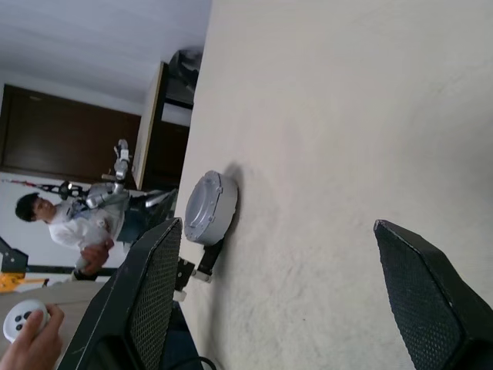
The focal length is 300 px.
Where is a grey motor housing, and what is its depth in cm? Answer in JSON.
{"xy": [211, 207], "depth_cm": 34.0}
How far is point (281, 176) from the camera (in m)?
0.256
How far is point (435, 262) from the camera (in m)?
0.074
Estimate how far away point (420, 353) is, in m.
0.075
